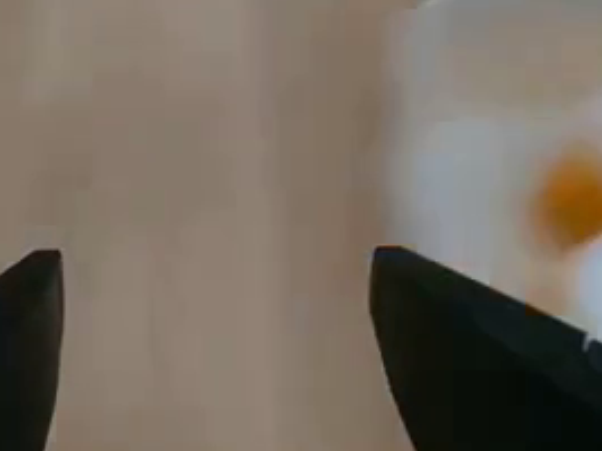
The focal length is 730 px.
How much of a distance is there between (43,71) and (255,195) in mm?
106

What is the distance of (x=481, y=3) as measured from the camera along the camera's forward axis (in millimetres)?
238

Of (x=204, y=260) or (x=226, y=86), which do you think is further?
(x=226, y=86)

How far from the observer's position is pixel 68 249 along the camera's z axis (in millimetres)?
268

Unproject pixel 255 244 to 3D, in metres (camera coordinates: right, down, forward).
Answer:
(-0.018, 0.007, 0.278)

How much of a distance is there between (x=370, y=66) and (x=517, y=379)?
0.812 ft

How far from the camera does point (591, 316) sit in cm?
21.2

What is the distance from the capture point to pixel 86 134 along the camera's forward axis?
28.7 cm

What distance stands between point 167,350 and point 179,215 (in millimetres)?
52

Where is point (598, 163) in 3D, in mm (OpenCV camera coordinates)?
(84, -19, 229)

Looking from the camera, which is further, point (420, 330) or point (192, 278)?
point (192, 278)

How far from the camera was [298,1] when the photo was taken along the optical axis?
32.2cm

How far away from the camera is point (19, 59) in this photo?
29.6cm

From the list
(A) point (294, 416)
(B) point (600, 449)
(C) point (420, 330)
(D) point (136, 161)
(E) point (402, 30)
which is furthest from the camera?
(E) point (402, 30)

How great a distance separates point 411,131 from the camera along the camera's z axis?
303 millimetres

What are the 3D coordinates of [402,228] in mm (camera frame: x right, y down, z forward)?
(36, 1, 286)

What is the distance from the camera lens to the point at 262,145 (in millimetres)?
293

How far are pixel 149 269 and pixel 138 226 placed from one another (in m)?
0.018

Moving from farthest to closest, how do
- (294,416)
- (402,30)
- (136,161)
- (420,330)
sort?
(402,30) > (136,161) > (294,416) > (420,330)

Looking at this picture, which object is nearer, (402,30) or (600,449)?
(600,449)

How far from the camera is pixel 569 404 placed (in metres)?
0.071

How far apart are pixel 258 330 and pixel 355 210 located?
6.0 cm

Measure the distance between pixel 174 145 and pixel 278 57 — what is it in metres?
0.060
